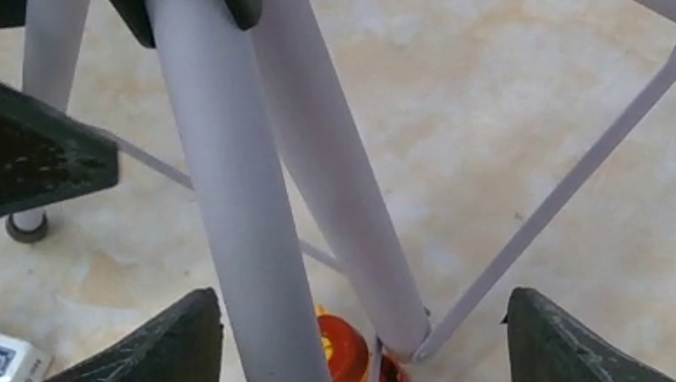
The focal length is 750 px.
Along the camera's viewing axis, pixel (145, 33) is ten centimetres out.
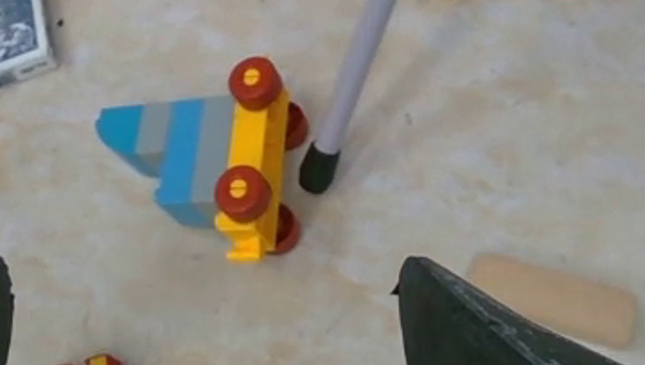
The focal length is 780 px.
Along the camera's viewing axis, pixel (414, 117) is forty-five centimetres out.
